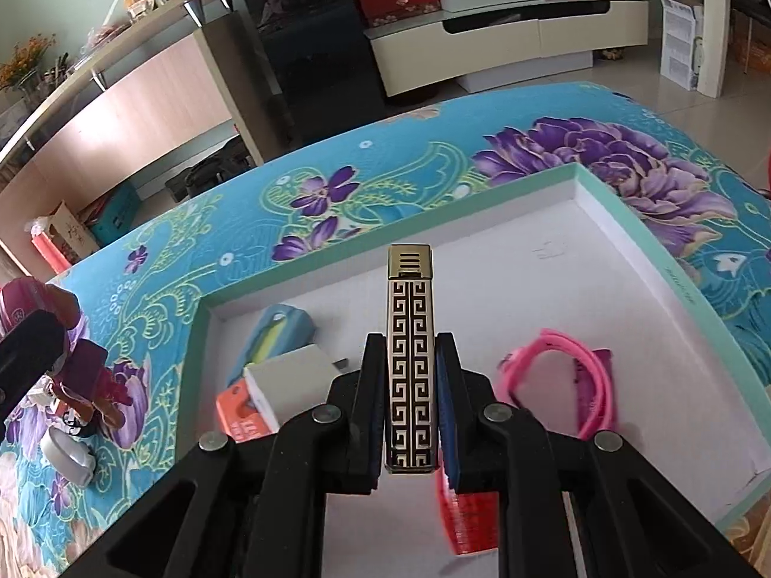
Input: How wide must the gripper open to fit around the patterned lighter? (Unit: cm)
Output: 1.4 cm
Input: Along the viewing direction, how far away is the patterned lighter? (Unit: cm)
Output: 10.6 cm
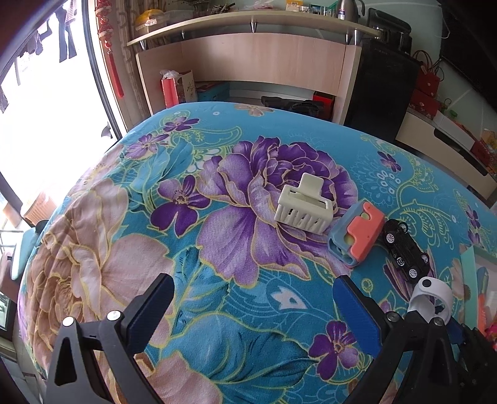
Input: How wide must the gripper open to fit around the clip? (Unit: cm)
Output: 5.0 cm
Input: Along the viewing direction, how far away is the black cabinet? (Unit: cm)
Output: 72.3 cm
